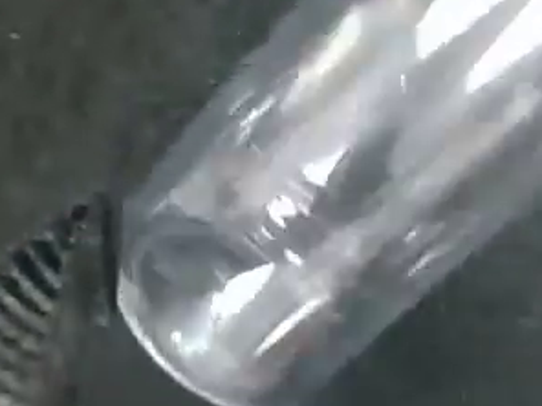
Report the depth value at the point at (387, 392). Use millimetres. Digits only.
168
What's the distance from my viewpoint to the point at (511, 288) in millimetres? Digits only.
152
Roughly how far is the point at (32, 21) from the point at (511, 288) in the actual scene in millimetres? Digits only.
101
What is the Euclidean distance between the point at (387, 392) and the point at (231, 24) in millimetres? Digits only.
78
